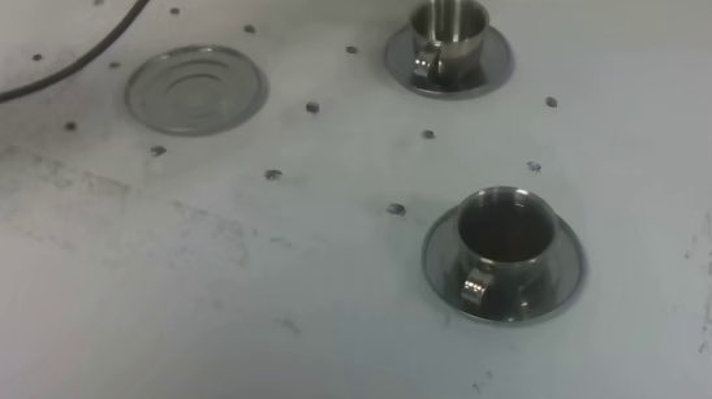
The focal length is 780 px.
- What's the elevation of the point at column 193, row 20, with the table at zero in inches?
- 0in
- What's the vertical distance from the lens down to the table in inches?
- 14in
